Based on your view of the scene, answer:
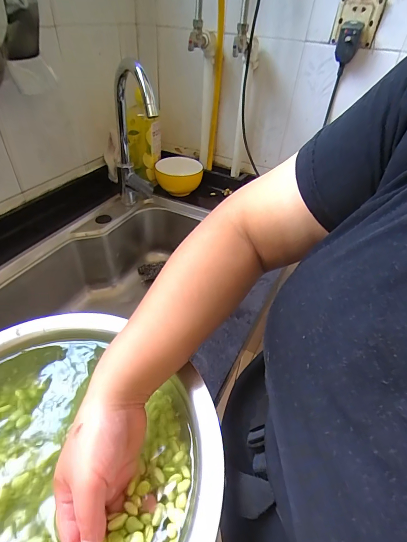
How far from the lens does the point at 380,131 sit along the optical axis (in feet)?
0.673

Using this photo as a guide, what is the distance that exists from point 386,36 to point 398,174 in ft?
2.146

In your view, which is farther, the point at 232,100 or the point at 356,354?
the point at 232,100

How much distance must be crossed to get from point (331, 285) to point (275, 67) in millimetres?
740

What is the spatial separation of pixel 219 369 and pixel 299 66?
70.4 centimetres

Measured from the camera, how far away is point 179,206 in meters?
0.842

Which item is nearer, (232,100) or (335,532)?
(335,532)

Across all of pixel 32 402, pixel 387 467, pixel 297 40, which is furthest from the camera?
pixel 297 40

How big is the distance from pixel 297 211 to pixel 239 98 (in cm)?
67.9

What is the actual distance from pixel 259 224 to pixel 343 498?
8.28 inches

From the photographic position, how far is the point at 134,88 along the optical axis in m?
0.724

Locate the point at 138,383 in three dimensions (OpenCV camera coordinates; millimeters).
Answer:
(-55, 96, 258)

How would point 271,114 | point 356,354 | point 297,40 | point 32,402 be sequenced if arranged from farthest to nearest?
point 271,114
point 297,40
point 32,402
point 356,354

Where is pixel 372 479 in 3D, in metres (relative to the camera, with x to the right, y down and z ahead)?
(0.078, 0.097, 0.140)

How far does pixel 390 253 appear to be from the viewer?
6.78 inches

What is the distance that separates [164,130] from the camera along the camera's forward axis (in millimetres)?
894

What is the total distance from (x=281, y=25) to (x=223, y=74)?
164 millimetres

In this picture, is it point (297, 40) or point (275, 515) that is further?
point (297, 40)

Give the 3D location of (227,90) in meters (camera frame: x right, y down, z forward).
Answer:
(0.060, -0.461, 0.784)

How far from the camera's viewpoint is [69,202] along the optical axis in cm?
81.6

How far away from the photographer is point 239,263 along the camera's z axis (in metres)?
0.304

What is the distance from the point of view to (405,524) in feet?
0.406

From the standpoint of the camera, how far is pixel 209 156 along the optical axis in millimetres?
927
